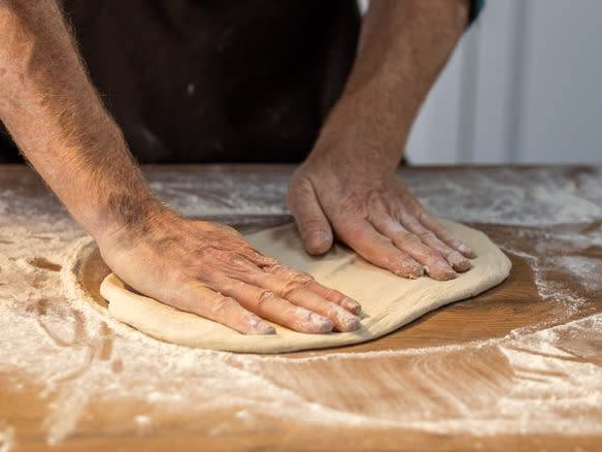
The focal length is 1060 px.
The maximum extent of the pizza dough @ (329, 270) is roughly 27.1 centimeters.
